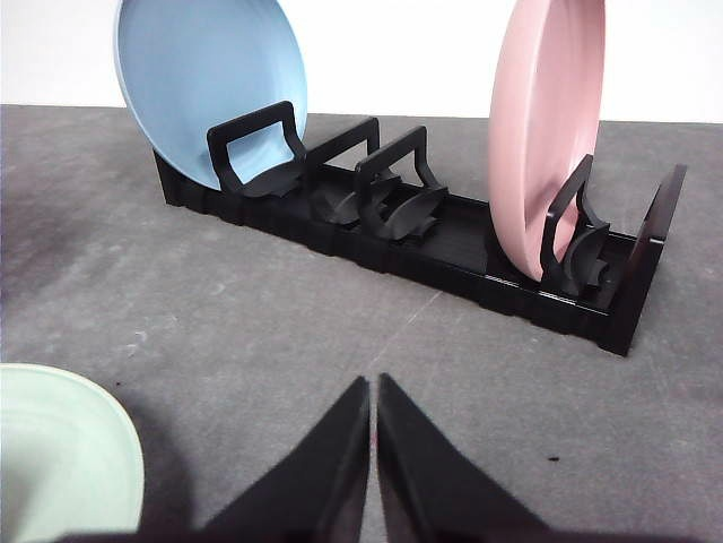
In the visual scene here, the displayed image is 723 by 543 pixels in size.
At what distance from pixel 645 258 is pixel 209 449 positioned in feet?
0.80

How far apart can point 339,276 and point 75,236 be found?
23.0 cm

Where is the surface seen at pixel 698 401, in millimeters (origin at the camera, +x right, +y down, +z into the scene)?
(176, 70, 276)

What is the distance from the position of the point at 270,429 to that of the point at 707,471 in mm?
211

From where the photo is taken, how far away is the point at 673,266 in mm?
386

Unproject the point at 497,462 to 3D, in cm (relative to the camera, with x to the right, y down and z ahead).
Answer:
(6.0, 9.2, 24.5)

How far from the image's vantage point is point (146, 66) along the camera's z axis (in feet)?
1.31

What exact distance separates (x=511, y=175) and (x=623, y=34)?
0.48m

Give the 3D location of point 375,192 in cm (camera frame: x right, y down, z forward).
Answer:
(0.4, -6.6, 43.9)

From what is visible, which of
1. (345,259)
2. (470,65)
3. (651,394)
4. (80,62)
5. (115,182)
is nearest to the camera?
(651,394)

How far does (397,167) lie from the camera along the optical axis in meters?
0.55

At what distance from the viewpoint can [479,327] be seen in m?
0.33

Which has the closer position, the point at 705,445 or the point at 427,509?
the point at 427,509

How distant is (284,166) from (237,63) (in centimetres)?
10.2

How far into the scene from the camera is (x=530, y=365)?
0.30 metres

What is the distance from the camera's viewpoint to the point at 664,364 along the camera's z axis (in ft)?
0.98

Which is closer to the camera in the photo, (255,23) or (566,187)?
(566,187)

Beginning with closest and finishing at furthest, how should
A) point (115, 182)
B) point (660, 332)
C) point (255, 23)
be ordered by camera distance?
point (660, 332) → point (255, 23) → point (115, 182)

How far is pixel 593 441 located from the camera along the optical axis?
0.25 m

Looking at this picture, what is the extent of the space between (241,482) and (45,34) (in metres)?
0.74

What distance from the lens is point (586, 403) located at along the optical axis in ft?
0.90

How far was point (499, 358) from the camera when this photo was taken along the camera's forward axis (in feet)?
1.00

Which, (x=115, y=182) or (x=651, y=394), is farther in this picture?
(x=115, y=182)
